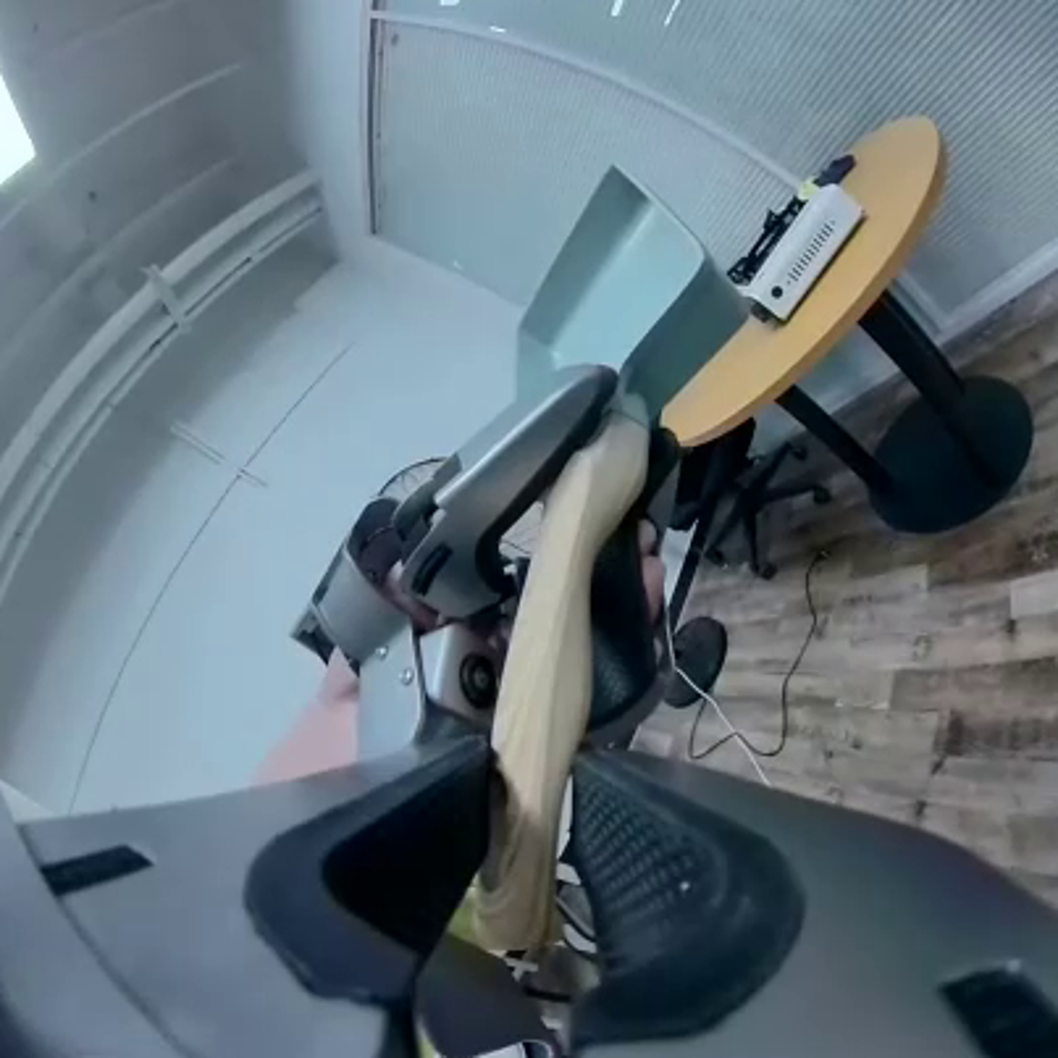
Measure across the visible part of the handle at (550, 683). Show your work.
Actual span ≈ 2.5 cm
Opposite edges: (501, 674), (591, 692)
Apparent span = sqrt((591 - 501)^2 + (692 - 674)^2) = 92 px
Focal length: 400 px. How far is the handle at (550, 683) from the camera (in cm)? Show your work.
Distance from the camera = focal length * actual span / apparent span = 400 * 2.5 / 92 = 10.9 cm
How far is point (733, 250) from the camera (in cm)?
111.5
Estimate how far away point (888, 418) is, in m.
1.117
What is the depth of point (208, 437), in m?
1.483
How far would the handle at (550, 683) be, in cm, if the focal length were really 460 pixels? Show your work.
Distance from the camera = focal length * actual span / apparent span = 460 * 2.5 / 92 = 12.5 cm
